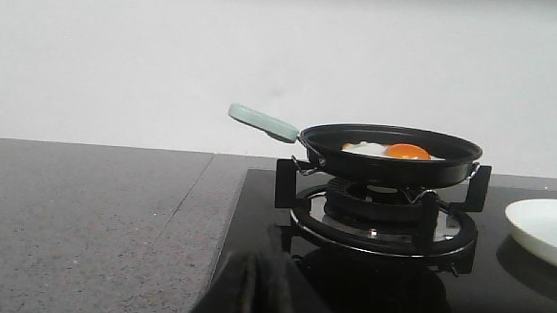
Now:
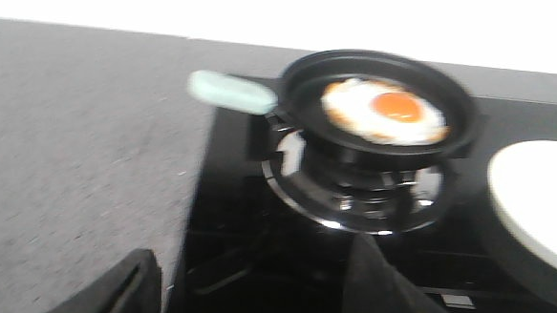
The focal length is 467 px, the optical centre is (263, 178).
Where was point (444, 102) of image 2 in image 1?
[446, 154]
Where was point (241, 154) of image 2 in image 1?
[268, 211]
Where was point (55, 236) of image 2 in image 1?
[99, 254]
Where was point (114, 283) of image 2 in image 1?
on the gripper
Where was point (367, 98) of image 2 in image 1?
[379, 150]
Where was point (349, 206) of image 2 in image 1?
[377, 234]
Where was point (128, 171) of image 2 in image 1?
[165, 220]
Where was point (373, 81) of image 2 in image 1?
[380, 143]
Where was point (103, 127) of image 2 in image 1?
[141, 196]
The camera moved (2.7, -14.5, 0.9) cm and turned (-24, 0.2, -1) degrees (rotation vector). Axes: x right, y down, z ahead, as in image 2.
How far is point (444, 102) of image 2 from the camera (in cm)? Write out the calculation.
Same point in image 1: (446, 154)
Lens distortion: small
With the camera's turn undone = (446, 154) rotated by (24, -0.2, 1) degrees = (468, -55)
Shift in y = -55 - 102 = -157 px
Pixels from centre = -55 - 178 = -233 px
Depth = (focal length × move down - pixels from centre × move ahead) / shift = (467 × (-14.5) - (-233) × 0.9) / (-157) = (-6771.5 - (-209.7)) / (-157) = -6561.8 / (-157) = 41.8 cm
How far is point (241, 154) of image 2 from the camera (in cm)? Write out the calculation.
Same point in image 1: (268, 211)
Lens distortion: small
With the camera's turn undone = (268, 211) rotated by (24, -0.2, 1) degrees = (268, 9)
Shift in y = 9 - 154 = -145 px
Pixels from centre = 9 - 178 = -169 px
Depth = (focal length × move down - pixels from centre × move ahead) / shift = (467 × (-14.5) - (-169) × 0.9) / (-145) = (-6771.5 - (-152.1)) / (-145) = -6619.4 / (-145) = 45.7 cm
